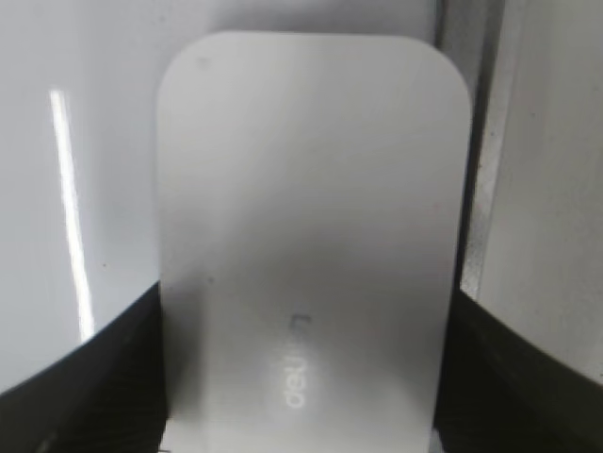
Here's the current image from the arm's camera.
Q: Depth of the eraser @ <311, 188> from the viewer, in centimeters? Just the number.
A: 9.0
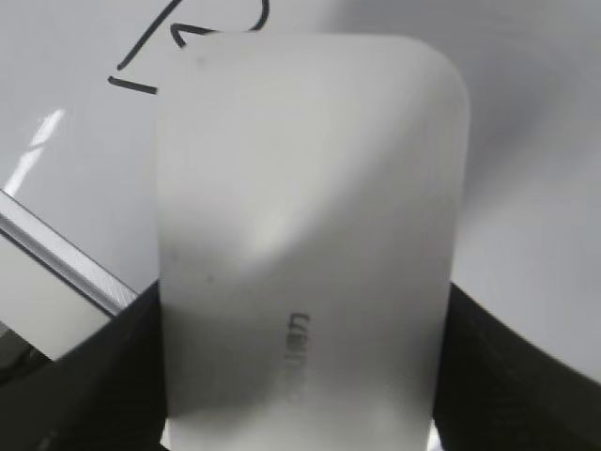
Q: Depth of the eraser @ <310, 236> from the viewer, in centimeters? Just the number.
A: 8.8
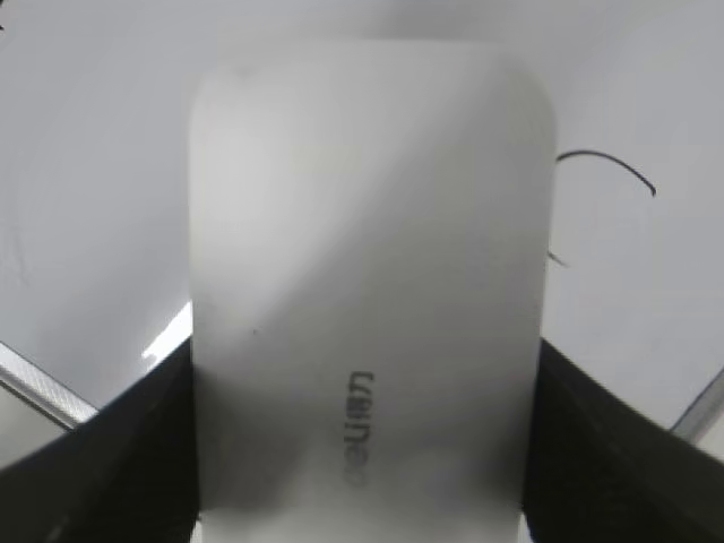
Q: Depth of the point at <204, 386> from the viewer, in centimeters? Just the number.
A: 9.6
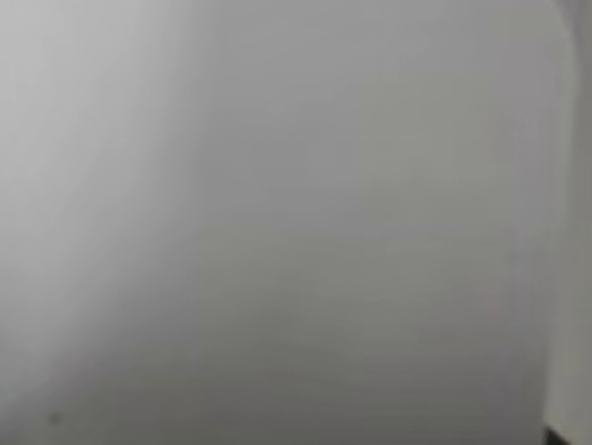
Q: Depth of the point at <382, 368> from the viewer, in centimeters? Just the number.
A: 9.2
